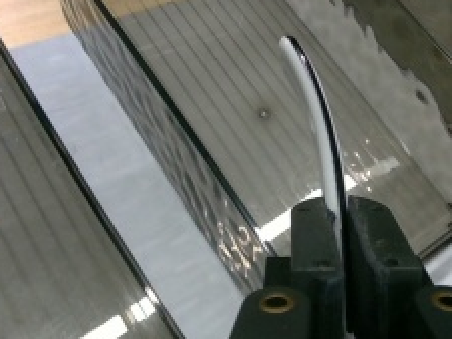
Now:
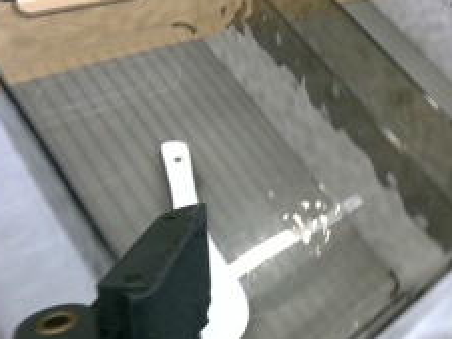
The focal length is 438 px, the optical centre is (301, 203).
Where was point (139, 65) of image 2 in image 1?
[209, 3]
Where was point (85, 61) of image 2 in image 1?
[160, 0]
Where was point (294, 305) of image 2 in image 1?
hidden
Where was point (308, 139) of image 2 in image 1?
[372, 75]
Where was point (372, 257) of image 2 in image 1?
[432, 190]
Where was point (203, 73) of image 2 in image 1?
[269, 11]
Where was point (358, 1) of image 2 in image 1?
out of view
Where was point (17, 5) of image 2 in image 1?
out of view
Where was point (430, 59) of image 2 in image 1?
out of view
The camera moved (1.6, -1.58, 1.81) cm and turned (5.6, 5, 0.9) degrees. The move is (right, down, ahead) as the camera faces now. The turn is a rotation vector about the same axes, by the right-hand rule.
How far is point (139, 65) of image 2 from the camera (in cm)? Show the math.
Match in image 1: (209, 3)
Lens distortion: small
With the camera's turn undone = (209, 3) rotated by (-5.6, -5, -0.9) degrees = (170, 51)
Parallax in x = 170 - 139 = 31 px
Pixels from centre = 170 - 301 = -131 px
Depth = (focal length * move right - pixels from centre * move ahead) / parallax = (438 * 1.6 - (-131) * 1.81) / 31 = (700.8 - (-237.11)) / 31 = 937.91 / 31 = 30.3 cm
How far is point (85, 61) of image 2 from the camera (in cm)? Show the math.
Match in image 1: (160, 0)
Lens distortion: small
With the camera's turn undone = (160, 0) rotated by (-5.6, -5, -0.9) degrees = (120, 47)
Parallax in x = 120 - 85 = 35 px
Pixels from centre = 120 - 301 = -181 px
Depth = (focal length * move right - pixels from centre * move ahead) / parallax = (438 * 1.6 - (-181) * 1.81) / 35 = (700.8 - (-327.61)) / 35 = 1028.41 / 35 = 29.4 cm
